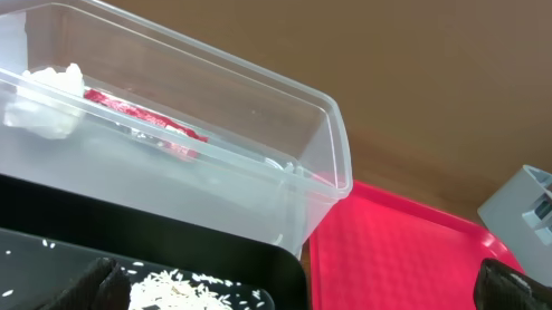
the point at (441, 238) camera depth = 17.8 in
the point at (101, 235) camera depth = 10.5 in
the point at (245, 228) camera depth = 11.3 in
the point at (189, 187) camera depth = 10.6 in
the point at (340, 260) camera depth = 13.9 in
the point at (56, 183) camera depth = 10.8 in
